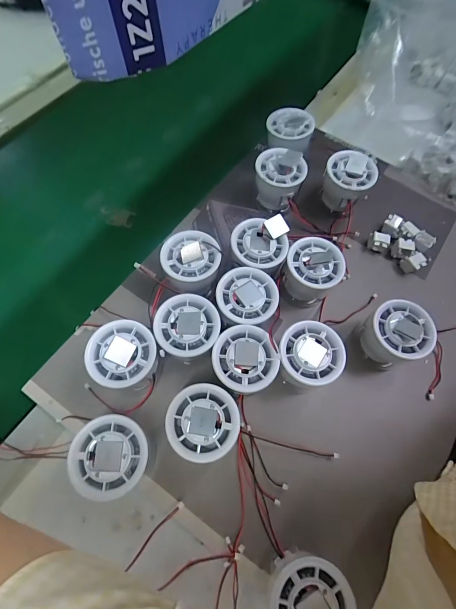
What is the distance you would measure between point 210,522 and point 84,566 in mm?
158

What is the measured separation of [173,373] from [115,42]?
0.832 feet

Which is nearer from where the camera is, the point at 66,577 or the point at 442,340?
the point at 66,577

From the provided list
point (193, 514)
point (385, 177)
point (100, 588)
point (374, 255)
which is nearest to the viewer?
point (100, 588)

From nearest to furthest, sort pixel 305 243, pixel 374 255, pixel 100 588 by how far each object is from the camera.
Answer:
1. pixel 100 588
2. pixel 305 243
3. pixel 374 255

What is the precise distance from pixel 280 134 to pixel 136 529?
43.3cm

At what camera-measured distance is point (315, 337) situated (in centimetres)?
29.3

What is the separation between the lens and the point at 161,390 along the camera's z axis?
1.035 feet

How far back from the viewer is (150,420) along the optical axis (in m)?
0.306

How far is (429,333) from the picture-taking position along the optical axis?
300 mm

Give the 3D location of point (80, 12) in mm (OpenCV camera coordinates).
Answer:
(-59, -117, 131)

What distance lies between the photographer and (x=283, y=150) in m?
0.373

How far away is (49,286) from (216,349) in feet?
1.324

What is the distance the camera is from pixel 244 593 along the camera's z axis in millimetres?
259

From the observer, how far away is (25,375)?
0.551 metres

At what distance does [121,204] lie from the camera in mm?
484

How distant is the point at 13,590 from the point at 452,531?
21.7 cm

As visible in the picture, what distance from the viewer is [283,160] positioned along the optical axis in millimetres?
366

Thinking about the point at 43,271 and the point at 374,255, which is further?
the point at 43,271

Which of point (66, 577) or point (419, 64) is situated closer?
point (66, 577)

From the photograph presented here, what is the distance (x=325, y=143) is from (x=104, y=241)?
36.1cm

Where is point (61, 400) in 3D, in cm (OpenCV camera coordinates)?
(-15.6, 9.0, 30.8)

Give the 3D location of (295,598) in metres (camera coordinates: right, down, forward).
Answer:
(0.045, 0.196, 0.218)
